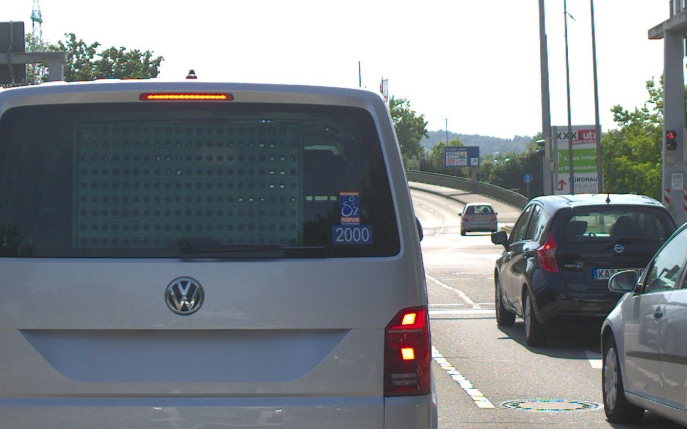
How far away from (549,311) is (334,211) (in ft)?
38.7

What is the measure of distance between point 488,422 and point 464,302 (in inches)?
493

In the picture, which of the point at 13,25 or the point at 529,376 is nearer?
the point at 529,376

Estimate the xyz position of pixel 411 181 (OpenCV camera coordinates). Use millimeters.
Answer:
(247, -117, 6629)

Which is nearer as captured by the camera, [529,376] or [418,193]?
[418,193]

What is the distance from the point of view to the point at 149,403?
6.43 metres

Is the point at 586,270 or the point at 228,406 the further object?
the point at 586,270

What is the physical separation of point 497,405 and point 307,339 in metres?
6.96

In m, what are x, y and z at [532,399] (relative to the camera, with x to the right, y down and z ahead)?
(1.42, 1.39, 13.80)

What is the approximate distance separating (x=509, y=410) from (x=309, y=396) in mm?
6837

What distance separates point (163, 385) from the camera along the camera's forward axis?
649 centimetres

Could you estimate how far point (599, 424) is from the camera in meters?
12.3

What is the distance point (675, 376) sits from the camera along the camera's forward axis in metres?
10.8

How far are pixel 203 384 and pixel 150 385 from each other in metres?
0.19

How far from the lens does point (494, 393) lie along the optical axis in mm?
14157

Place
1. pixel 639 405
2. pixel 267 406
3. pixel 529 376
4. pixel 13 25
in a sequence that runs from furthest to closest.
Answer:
pixel 13 25, pixel 529 376, pixel 639 405, pixel 267 406

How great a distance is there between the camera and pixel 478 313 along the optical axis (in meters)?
22.9

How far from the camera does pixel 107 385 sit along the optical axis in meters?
6.41

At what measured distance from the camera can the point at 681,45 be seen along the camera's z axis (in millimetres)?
48689

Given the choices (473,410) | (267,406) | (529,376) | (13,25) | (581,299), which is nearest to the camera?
(267,406)

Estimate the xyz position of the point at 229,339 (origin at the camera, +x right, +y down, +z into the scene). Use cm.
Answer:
(-42, 46, 668)

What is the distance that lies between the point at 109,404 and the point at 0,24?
4815 cm

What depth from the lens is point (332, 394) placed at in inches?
253
